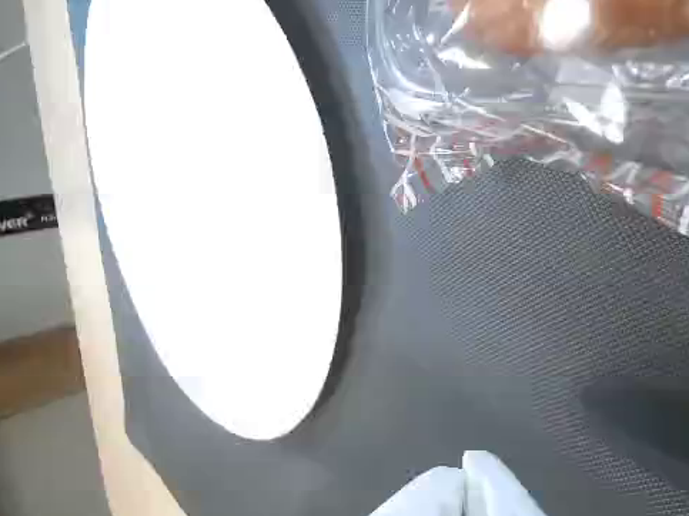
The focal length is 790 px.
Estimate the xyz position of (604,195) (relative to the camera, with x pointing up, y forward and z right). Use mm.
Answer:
(11, 128, 44)

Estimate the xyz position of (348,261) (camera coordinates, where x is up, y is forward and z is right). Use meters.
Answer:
(-0.001, 0.184, 0.001)

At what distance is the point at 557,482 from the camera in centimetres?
15.7

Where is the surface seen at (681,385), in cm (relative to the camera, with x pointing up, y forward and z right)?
(-2.3, 12.8, 5.9)

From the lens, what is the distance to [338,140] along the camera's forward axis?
0.573ft

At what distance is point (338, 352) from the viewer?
19.9 cm

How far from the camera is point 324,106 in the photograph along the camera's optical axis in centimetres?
17.7

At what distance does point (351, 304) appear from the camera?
0.19 metres

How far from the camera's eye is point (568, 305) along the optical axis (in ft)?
0.46

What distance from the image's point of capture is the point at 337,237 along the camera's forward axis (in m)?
0.18

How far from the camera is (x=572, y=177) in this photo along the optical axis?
13.2 cm

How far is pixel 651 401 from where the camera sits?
0.13 metres
